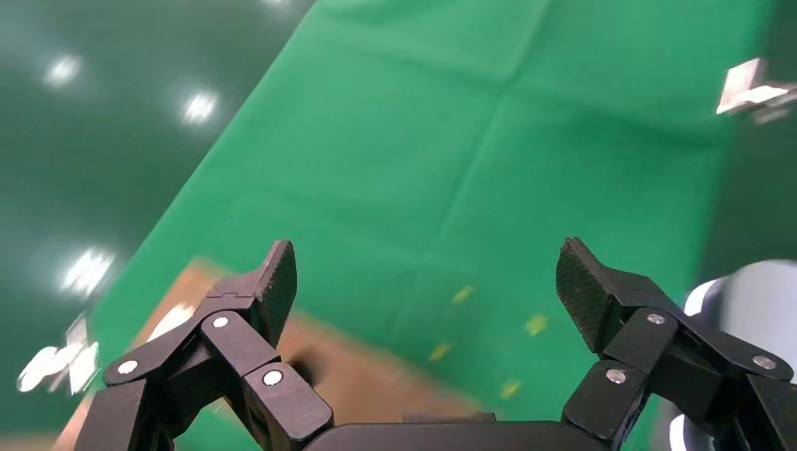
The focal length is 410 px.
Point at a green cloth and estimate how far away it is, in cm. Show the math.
Position in the image: (458, 131)
Endpoints: (209, 152), (706, 219)
Size in pixels = sqrt((706 - 209)**2 + (219 - 152)**2) = 501 px
True size ~ 59.2 cm
Distance from the camera = focal length * true size / size in pixels = 410 * 59.2 / 501 = 48.4 cm
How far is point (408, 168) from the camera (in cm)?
50.2
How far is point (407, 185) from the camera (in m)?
0.494
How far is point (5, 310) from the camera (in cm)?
44.7
